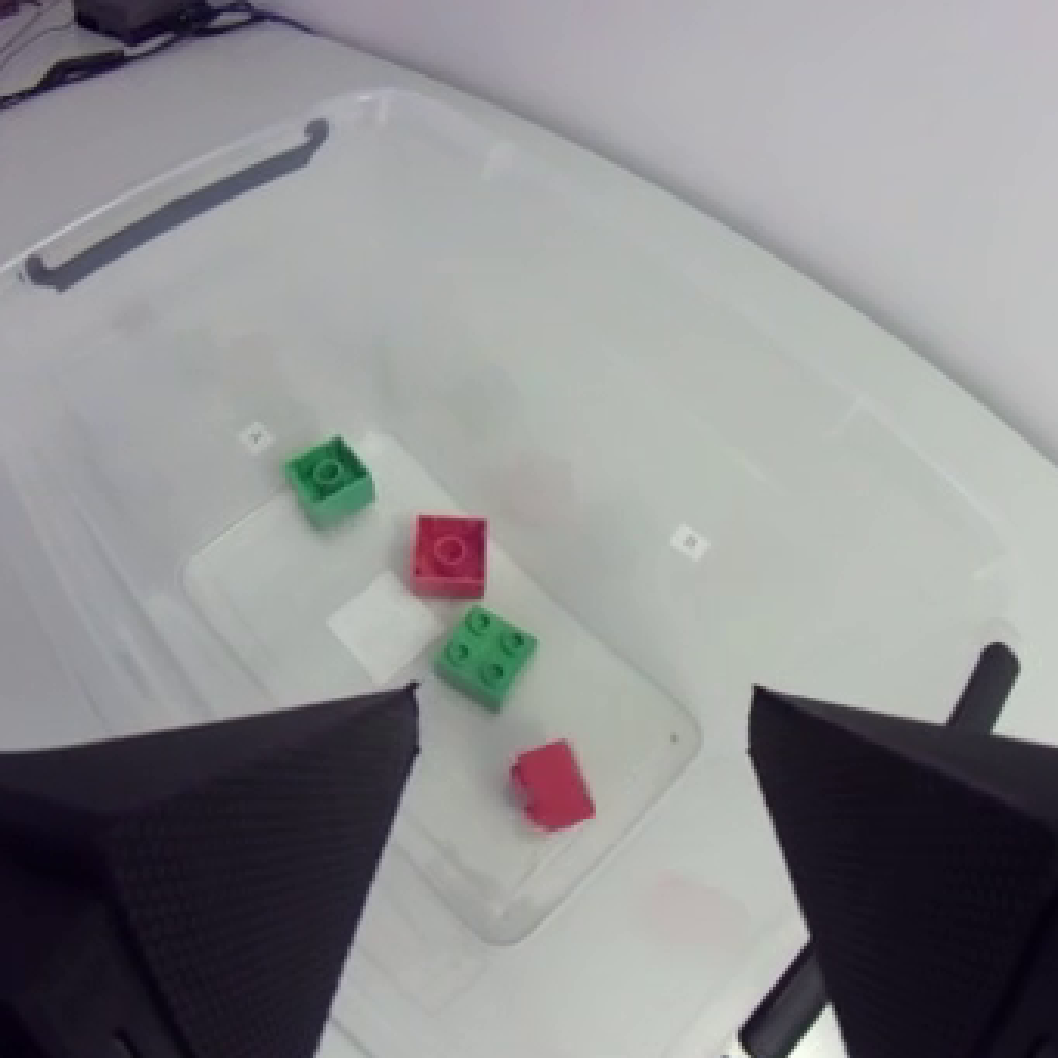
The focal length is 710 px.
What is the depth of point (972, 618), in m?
0.369
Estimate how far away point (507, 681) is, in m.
0.282
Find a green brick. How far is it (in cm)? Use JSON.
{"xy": [485, 653], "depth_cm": 28.4}
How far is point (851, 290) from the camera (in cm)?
50.0
